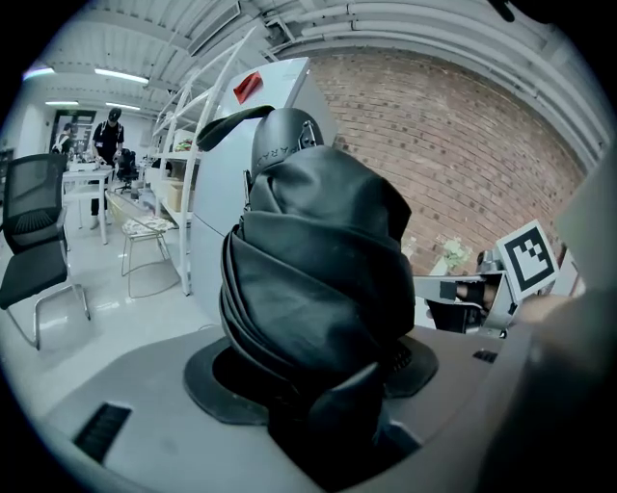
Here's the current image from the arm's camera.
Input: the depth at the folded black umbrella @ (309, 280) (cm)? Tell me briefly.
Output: The range from the camera to the folded black umbrella @ (309, 280) is 6.4cm.
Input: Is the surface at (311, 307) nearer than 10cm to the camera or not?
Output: Yes
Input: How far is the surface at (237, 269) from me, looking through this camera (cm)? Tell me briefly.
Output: The surface at (237, 269) lies at roughly 7.8cm from the camera.
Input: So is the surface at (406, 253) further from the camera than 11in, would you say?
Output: Yes
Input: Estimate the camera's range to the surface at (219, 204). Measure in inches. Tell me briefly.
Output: The distance from the camera to the surface at (219, 204) is 22.9in.
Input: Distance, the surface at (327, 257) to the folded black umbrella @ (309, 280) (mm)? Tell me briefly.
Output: Going straight from the surface at (327, 257) to the folded black umbrella @ (309, 280) covers 13mm.
